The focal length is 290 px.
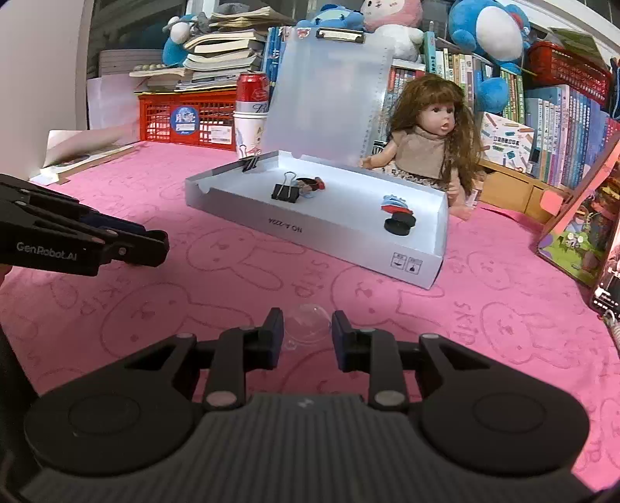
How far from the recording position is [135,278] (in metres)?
0.213

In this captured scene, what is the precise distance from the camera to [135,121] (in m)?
0.670

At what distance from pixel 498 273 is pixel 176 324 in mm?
336

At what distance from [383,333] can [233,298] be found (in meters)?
0.144

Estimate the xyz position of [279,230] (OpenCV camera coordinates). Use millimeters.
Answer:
(-27, -17, 288)

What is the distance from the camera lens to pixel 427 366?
0.247 feet

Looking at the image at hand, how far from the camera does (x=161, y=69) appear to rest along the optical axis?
1.852 feet

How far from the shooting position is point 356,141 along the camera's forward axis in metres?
0.497

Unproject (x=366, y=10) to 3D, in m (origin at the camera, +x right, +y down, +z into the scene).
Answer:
(0.143, -0.567, 0.509)

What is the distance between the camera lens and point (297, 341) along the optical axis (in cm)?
18.3

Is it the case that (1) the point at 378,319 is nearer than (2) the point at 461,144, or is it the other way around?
(1) the point at 378,319

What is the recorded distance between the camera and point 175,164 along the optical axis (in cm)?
49.7

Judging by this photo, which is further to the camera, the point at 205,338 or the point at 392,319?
the point at 392,319

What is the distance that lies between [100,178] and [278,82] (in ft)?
1.310

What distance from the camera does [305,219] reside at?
27.1cm

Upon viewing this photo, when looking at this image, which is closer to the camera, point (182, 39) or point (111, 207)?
point (111, 207)

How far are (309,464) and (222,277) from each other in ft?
0.674

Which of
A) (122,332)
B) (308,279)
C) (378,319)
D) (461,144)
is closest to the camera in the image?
(122,332)

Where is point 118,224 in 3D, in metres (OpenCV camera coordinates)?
(-0.143, -0.017, 0.186)

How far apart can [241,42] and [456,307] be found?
62.7 cm

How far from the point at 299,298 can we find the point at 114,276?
0.162 meters

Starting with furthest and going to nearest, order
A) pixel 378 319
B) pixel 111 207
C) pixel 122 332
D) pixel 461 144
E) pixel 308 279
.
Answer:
pixel 461 144 → pixel 111 207 → pixel 308 279 → pixel 378 319 → pixel 122 332

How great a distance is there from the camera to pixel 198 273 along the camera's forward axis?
0.760 feet
